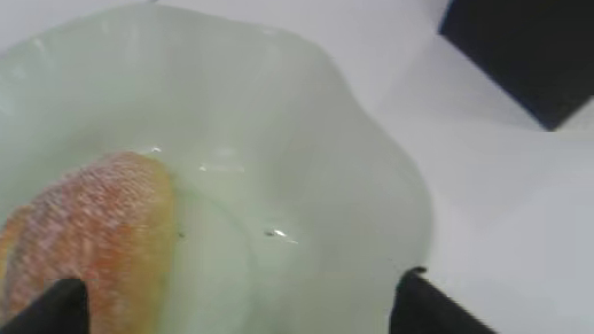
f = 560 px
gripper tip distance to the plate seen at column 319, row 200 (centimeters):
13.4
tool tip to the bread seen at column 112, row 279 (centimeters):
8.1
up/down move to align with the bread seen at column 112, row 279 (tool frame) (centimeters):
down: 3.1
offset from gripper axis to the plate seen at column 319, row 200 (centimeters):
right: 3.7 / down: 2.9
